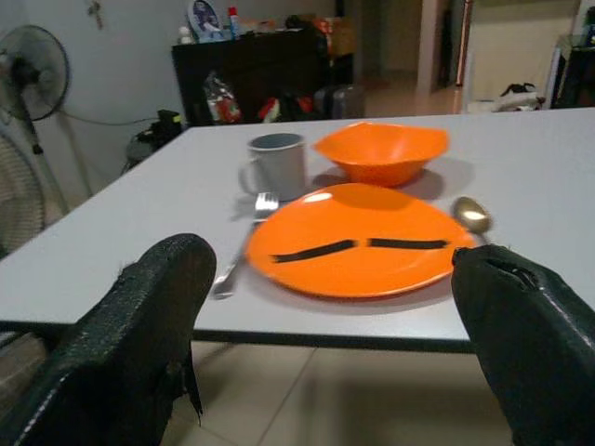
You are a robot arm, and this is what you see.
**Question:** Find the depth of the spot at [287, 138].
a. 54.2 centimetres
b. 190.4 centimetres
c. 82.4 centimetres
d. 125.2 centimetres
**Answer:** a

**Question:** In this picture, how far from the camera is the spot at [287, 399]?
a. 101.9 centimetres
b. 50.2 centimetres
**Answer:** a

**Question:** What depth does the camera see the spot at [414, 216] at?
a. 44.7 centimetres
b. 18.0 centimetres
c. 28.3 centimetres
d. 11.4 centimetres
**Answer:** a

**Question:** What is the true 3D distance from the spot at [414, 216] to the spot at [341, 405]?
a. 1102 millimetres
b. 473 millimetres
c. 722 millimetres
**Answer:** c

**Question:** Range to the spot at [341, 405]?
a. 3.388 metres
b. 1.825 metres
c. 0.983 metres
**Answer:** c

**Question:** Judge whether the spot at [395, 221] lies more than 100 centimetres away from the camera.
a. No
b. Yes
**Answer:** a

